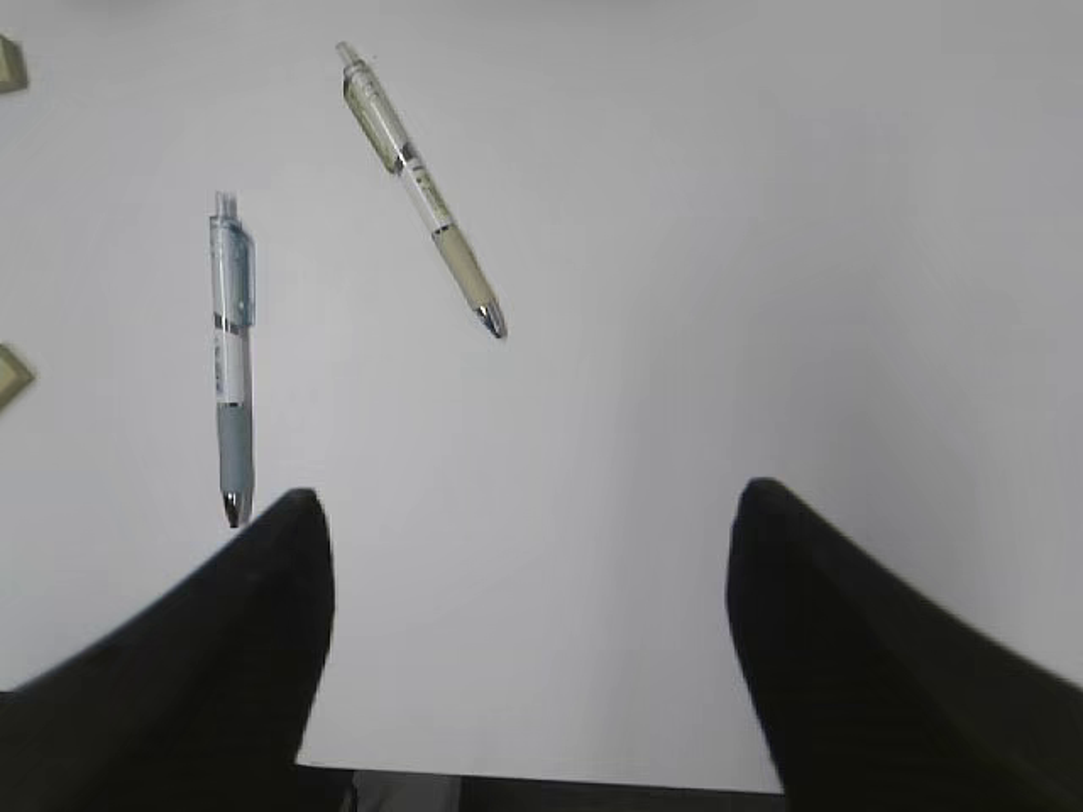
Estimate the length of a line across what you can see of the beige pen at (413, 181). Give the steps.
Actual size ~ 14.5 cm
Edge pixels: (337, 47), (503, 338)
Size in pixels = sqrt((503 - 337)**2 + (338 - 47)**2) = 335 px
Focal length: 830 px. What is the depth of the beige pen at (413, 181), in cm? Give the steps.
Distance = focal length * actual size / size in pixels = 830 * 14.5 / 335 = 35.9 cm
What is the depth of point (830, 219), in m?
0.375
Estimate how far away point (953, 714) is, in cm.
6.7
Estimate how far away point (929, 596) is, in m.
0.376
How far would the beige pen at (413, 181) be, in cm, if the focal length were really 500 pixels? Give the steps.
Distance = focal length * actual size / size in pixels = 500 * 14.5 / 335 = 21.6 cm
